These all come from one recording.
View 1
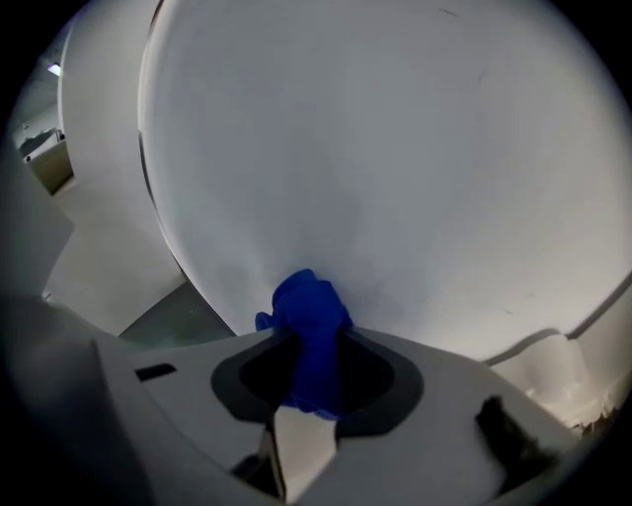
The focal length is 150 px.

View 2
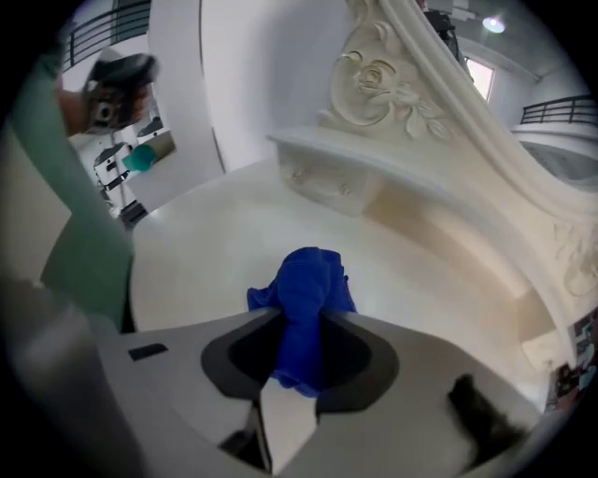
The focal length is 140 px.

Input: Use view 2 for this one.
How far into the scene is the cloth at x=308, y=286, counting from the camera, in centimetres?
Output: 10.2 centimeters
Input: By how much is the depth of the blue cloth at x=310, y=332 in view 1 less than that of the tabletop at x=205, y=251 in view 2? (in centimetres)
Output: 8.0 centimeters
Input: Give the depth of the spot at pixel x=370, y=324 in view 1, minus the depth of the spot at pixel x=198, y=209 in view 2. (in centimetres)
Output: -12.1 centimeters
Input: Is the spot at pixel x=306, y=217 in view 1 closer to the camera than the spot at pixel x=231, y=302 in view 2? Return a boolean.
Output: true
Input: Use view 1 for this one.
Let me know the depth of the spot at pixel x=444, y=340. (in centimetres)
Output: 7.9 centimeters
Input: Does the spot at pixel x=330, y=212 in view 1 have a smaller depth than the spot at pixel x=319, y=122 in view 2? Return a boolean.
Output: true
